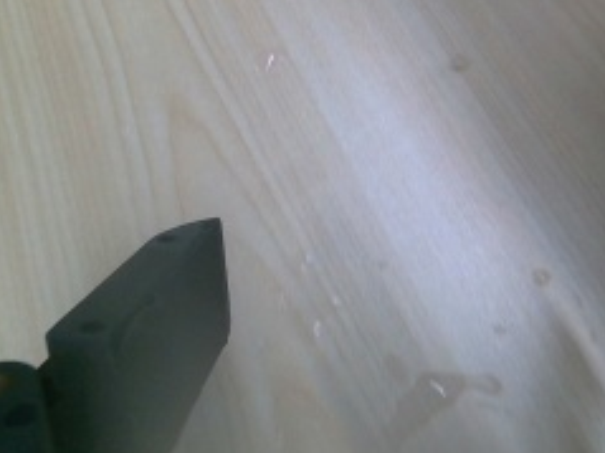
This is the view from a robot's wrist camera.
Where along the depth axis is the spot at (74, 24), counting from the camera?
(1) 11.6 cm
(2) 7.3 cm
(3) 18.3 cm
(3)
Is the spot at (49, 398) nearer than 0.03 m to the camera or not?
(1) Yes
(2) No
(2)
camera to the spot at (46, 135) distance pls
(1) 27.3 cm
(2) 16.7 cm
(2)
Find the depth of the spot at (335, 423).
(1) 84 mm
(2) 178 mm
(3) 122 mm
(3)
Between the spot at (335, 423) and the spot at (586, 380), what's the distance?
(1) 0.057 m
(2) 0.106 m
(1)
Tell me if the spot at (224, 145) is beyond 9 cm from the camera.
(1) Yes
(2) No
(1)
